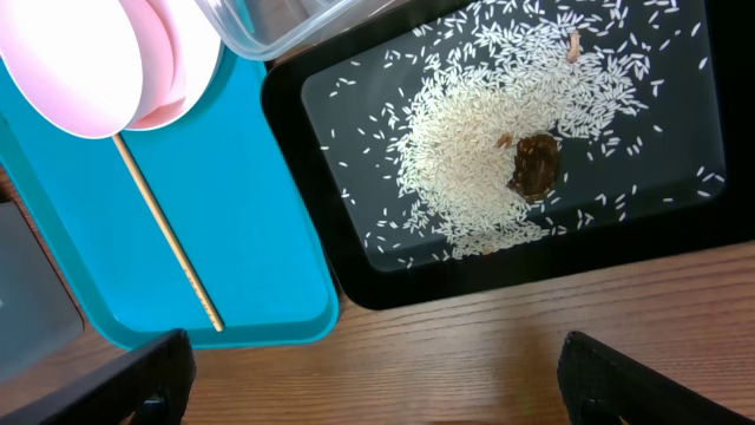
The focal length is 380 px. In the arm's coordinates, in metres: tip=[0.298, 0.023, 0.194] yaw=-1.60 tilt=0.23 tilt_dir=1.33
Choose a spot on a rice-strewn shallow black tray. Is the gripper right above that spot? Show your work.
Rice-strewn shallow black tray: pixel (683, 213)
Spot straight below the gripper: (438, 159)
Gap right in the picture: about 0.161 m
Gap up in the picture: about -0.024 m
Picture right, in the arm's axes = (cos(yaw), sin(yaw)) = (cos(-1.60), sin(-1.60)) = (-0.029, -1.000)
Picture up, in the arm's axes = (-sin(yaw), cos(yaw)) = (1.000, -0.029)
Move = gap right * picture right + gap up * picture up = 0.161 * (-0.029, -1.000) + (-0.024) * (1.000, -0.029) = (-0.029, -0.160) m
Goal = tip + move = (0.298, 0.023) + (-0.029, -0.160) = (0.269, -0.137) m
Distance to move = sqrt((-0.029)^2 + (-0.160)^2) = 0.163 m
Lined up (within 0.02 m)? 0.163 >= 0.02, so no
